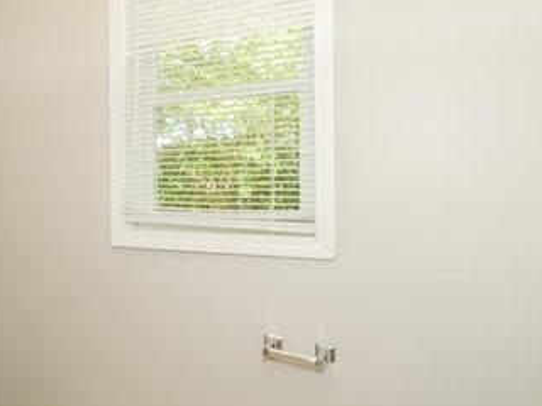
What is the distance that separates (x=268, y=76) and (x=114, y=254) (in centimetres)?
89

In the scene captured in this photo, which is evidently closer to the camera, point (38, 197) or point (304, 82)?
point (304, 82)

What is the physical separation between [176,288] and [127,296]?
8.7 inches

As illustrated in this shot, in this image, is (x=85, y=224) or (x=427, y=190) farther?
(x=85, y=224)

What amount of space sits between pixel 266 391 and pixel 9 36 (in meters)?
1.80

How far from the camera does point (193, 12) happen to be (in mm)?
1622

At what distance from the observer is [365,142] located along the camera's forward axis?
1430 millimetres

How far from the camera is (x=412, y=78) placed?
4.54ft

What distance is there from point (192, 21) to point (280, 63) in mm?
386

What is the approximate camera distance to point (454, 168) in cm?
136

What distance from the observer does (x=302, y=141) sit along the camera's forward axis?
1.51m

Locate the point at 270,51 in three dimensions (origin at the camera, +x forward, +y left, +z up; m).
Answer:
(1.54, 0.01, 0.51)

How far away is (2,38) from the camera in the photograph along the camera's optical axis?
1.88 meters

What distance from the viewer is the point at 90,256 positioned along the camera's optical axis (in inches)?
69.2

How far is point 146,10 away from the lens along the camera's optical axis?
1.68 meters

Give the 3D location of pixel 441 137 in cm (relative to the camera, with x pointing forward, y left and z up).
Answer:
(137, -47, 19)

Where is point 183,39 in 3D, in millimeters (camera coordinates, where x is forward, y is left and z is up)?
(1634, 327, 603)

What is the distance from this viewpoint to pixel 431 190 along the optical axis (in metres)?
1.38

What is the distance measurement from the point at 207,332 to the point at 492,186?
100cm

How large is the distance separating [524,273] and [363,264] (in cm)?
40

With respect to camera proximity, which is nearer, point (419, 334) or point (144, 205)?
point (419, 334)
